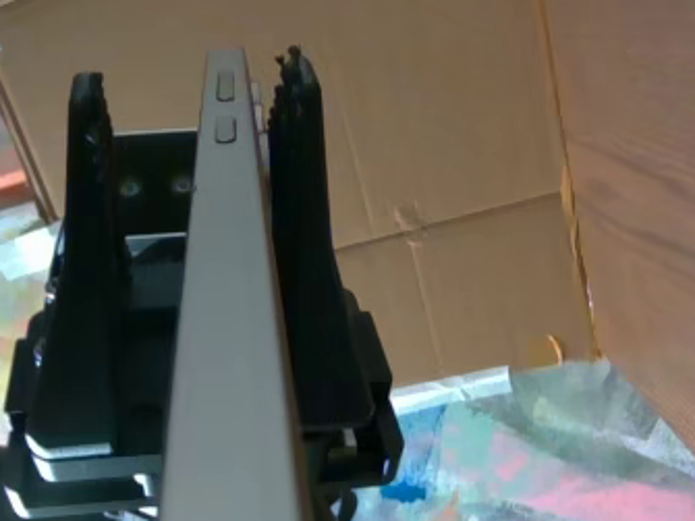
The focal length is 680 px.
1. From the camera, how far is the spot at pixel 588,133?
around 0.710 meters
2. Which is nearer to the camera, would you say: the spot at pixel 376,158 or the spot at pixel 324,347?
the spot at pixel 324,347
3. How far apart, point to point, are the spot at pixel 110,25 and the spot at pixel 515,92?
around 0.448 meters
